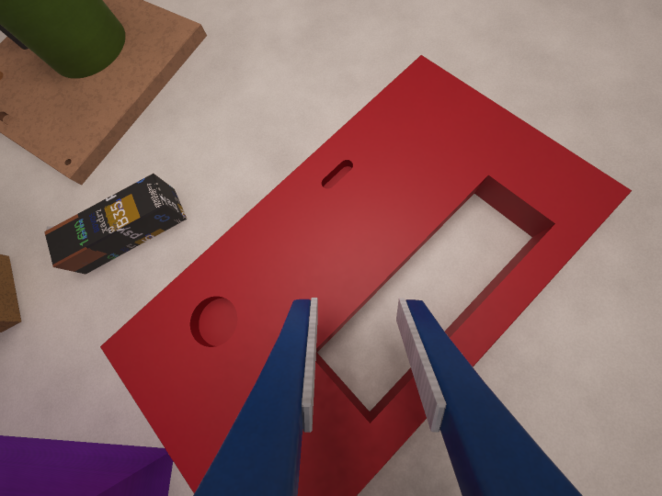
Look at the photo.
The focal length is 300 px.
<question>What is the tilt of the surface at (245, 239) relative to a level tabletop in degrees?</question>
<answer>0 degrees</answer>
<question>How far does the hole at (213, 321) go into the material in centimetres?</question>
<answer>0.7cm</answer>
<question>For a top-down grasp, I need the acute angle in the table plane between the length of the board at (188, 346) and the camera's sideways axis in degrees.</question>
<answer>44 degrees</answer>
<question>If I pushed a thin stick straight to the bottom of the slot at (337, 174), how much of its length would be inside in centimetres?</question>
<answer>0.6cm</answer>
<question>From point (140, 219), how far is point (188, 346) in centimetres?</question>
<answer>6.6cm</answer>
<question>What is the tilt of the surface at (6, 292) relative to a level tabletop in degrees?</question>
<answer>90 degrees</answer>
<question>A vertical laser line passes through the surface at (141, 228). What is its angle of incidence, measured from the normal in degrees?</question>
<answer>90 degrees</answer>
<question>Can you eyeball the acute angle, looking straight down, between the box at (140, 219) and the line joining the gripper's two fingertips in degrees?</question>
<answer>29 degrees</answer>
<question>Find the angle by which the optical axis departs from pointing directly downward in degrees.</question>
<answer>17 degrees</answer>
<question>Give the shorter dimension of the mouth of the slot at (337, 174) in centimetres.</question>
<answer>0.6cm</answer>
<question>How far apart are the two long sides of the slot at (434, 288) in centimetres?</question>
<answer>3.3cm</answer>
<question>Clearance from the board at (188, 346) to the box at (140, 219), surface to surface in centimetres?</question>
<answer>3.2cm</answer>
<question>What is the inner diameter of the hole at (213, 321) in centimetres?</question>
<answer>2.1cm</answer>
